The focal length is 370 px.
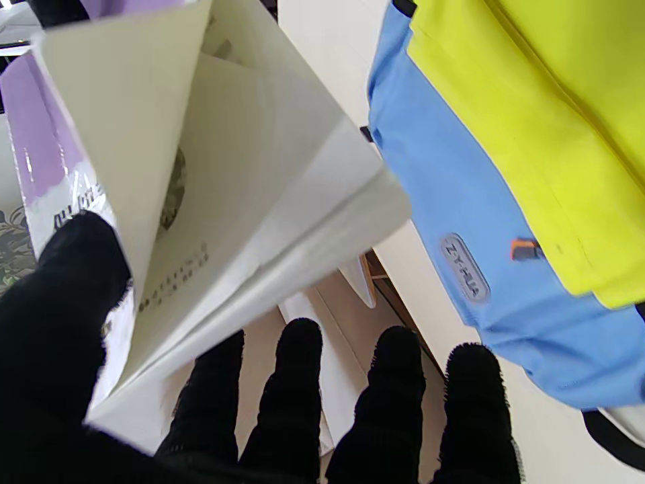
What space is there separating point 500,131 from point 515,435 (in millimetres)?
322

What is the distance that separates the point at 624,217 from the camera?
0.20 m

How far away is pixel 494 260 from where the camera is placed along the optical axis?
30.6 centimetres

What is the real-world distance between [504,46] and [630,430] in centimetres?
28.2

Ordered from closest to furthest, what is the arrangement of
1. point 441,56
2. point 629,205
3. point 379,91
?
point 629,205 < point 441,56 < point 379,91

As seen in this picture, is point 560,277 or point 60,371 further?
point 560,277

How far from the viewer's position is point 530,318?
282mm

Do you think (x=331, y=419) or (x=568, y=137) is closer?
(x=568, y=137)

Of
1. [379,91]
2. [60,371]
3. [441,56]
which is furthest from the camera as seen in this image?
[379,91]

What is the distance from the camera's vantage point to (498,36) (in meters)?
0.24

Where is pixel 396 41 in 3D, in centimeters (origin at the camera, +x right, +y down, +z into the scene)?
(6.4, -17.6, 33.4)

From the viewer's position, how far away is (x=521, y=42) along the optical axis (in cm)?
23.3

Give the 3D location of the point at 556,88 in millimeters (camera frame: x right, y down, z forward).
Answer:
(131, -86, 221)

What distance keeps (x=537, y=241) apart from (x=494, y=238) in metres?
0.04

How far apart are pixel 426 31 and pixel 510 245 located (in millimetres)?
171

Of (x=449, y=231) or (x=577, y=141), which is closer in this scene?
(x=577, y=141)

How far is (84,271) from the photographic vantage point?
0.07 m

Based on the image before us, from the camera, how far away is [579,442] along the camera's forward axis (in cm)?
32.6

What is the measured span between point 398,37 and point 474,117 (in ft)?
0.37

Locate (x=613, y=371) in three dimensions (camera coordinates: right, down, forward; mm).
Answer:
(174, 78, 235)

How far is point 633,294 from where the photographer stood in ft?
0.69

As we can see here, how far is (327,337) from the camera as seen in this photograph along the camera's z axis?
586mm

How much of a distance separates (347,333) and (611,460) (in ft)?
1.14
